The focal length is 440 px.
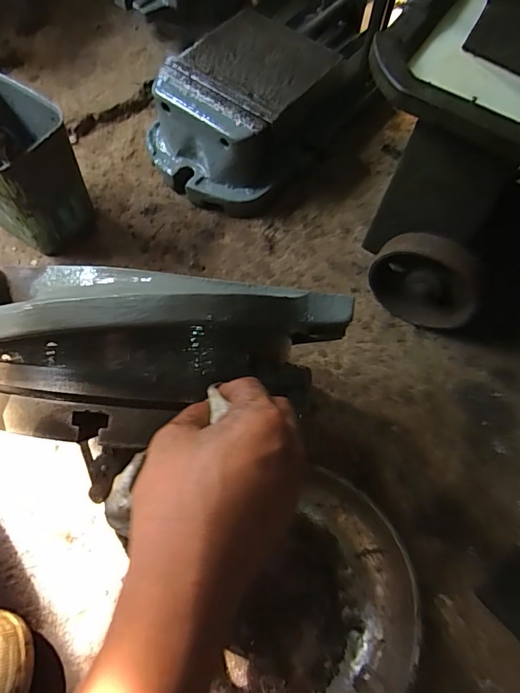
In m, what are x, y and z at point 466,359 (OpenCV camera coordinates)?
(0.266, 0.017, 0.569)

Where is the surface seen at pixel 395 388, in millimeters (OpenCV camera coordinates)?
(167, 52, 544)

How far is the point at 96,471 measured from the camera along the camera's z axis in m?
0.486

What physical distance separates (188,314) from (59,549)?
342 mm

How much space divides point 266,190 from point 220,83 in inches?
5.80

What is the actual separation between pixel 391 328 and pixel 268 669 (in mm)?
401

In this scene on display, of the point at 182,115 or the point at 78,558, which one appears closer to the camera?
the point at 78,558

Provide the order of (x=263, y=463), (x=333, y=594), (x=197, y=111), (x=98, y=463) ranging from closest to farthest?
1. (x=263, y=463)
2. (x=333, y=594)
3. (x=98, y=463)
4. (x=197, y=111)

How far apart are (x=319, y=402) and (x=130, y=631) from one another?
0.388 meters

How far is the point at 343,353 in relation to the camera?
55.9cm

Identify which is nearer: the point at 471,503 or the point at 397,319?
the point at 471,503

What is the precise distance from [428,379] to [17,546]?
498 mm

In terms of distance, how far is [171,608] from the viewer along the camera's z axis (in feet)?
0.544

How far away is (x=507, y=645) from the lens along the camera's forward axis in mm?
441

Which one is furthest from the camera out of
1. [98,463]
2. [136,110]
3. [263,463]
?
[136,110]

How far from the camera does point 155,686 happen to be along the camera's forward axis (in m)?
0.155

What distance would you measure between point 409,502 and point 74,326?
0.408 metres

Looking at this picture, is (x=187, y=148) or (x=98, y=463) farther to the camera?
(x=187, y=148)

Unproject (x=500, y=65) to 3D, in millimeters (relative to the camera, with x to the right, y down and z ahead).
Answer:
(215, -251, 395)

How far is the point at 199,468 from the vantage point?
0.192 meters

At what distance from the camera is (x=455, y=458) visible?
0.517 m

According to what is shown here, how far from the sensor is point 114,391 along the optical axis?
26.9 cm

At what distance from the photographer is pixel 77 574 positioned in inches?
17.50
